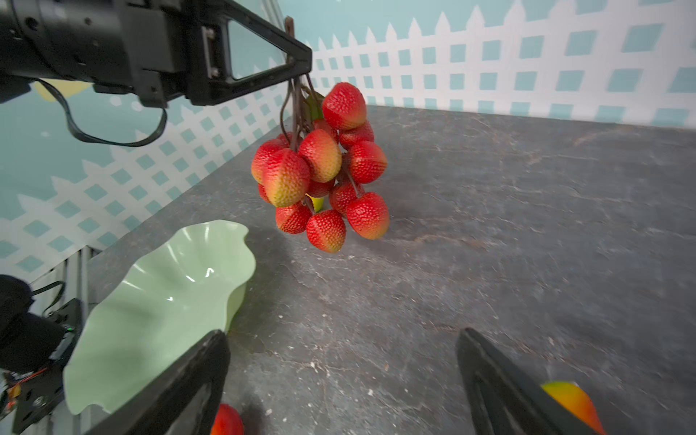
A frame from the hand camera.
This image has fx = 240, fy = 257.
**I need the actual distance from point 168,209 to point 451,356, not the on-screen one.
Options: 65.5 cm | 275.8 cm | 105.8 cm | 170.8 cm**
65.5 cm

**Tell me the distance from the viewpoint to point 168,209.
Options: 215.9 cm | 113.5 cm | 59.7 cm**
59.7 cm

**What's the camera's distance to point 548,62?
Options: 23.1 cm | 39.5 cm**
39.5 cm

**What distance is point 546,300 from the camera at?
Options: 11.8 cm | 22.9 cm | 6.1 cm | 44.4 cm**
22.9 cm

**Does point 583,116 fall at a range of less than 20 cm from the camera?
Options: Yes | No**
No

